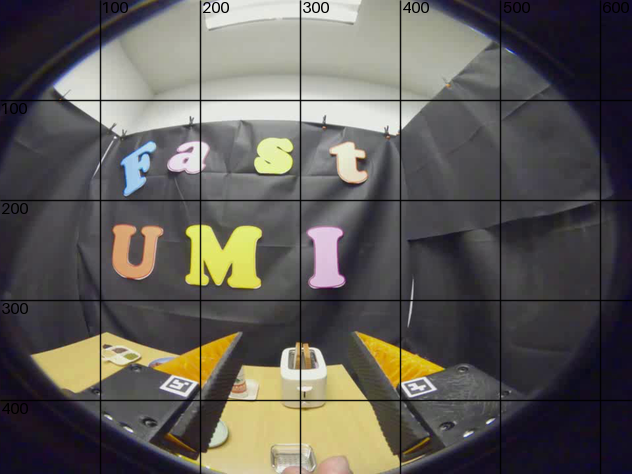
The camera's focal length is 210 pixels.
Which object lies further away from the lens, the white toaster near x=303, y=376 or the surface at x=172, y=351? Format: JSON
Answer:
{"answer": "surface at x=172, y=351"}
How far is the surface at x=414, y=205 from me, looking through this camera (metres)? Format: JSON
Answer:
{"answer_m": 0.919}
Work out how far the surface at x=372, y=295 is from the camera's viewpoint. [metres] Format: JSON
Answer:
{"answer_m": 0.895}
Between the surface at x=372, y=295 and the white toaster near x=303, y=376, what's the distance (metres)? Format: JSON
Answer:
{"answer_m": 0.568}
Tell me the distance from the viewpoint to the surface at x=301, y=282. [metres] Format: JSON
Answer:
{"answer_m": 0.888}
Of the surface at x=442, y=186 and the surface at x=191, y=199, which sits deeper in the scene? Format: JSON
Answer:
{"answer": "surface at x=191, y=199"}
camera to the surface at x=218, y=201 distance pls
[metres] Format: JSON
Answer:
{"answer_m": 0.915}
